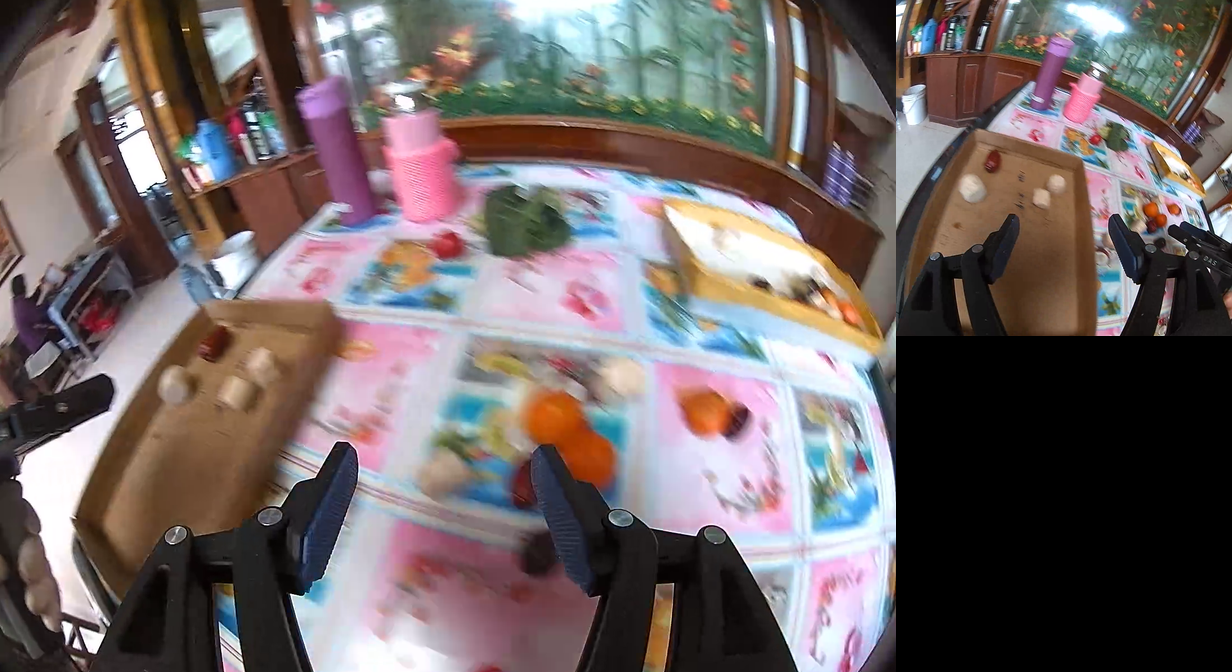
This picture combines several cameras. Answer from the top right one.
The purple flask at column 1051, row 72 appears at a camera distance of 37 cm.
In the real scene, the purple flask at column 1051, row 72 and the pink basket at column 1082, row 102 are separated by 12 cm, point to point.
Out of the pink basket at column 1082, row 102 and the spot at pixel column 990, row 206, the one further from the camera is the pink basket at column 1082, row 102.
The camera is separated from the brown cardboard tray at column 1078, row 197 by 26 cm.
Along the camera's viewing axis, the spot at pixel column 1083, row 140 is 41 cm out.
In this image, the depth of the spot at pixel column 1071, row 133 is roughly 41 cm.
